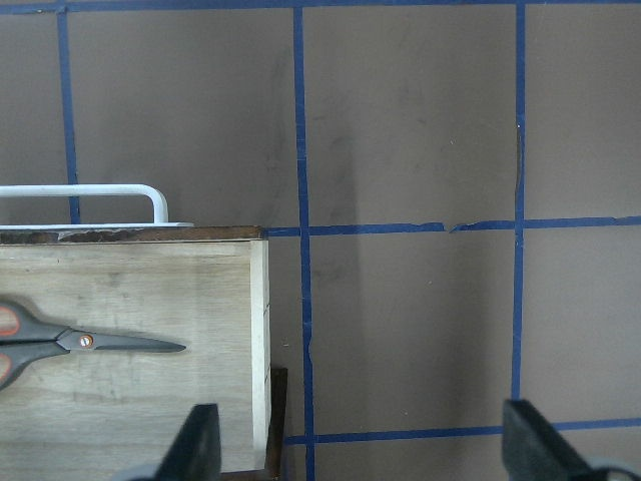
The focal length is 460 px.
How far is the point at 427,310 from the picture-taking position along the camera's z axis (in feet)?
1.72

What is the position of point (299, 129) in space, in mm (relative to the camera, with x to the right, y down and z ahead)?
(-28, -116, 497)

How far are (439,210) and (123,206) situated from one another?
0.34 metres

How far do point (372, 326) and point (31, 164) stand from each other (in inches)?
15.97

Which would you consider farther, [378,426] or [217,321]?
[378,426]

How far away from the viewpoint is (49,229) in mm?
338

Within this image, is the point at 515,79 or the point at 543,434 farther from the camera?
the point at 515,79

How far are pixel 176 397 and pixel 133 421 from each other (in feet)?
0.14

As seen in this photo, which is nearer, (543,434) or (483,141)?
(543,434)

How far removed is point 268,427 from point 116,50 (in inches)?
15.95

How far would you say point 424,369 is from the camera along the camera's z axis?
529mm

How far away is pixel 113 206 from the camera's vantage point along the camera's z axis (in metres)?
0.50

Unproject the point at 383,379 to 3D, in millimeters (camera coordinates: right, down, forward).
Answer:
(65, 162, 528)

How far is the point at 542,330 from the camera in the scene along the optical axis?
53.2 centimetres

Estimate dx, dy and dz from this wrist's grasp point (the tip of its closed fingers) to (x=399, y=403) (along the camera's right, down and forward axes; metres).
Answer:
(0.073, 0.131, 0.372)

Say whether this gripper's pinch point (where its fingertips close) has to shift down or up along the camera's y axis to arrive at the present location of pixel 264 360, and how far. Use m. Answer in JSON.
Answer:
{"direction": "down", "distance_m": 0.042}

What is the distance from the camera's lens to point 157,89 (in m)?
0.49

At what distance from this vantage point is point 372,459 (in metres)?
0.54

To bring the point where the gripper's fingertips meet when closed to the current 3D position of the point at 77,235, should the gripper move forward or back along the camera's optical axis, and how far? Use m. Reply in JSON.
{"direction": "forward", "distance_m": 0.162}

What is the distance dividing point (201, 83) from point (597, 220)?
18.17 inches

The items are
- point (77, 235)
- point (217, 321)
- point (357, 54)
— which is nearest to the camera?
point (77, 235)

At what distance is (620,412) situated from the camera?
1.791 feet

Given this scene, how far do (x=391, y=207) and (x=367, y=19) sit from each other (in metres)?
0.20

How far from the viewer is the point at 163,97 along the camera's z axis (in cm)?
48.8

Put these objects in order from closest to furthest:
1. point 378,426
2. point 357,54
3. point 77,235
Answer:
point 77,235
point 357,54
point 378,426

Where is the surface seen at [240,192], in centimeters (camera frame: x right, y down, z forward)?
(-9.2, -4.8, 50.1)

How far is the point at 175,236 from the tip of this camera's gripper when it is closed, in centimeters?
21.1
